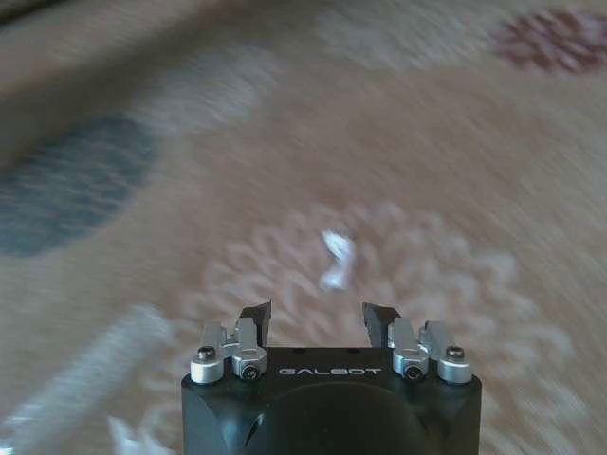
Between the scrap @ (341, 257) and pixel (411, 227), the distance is 10.2 cm.
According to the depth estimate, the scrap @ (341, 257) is 48.7 cm from the camera.
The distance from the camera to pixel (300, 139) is 65.1 cm.
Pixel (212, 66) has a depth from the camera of 86.0 cm.
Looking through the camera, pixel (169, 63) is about 87.0 cm away.
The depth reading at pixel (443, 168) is 54.7 cm.
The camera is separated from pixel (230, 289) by 50.3 cm.
